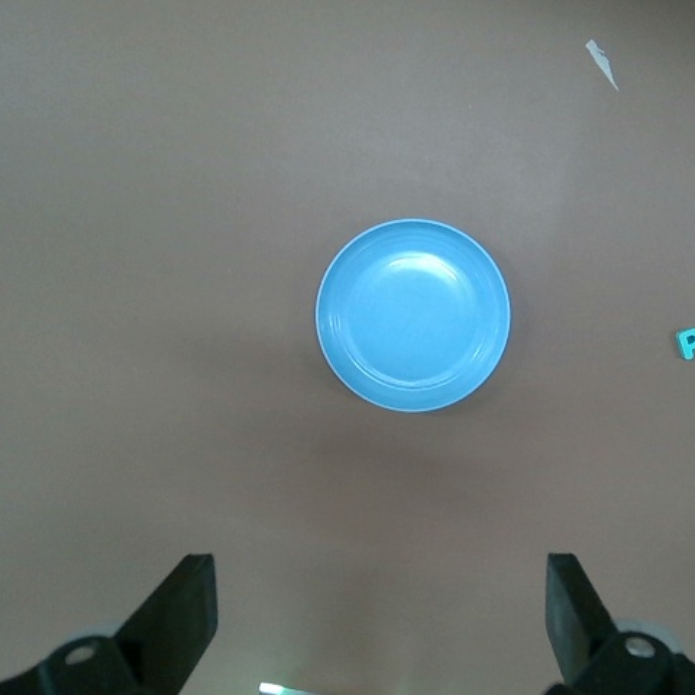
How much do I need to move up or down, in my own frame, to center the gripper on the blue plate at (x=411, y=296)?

8.5 centimeters up

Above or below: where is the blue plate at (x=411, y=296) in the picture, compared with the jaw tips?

above

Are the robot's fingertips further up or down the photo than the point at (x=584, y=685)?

up

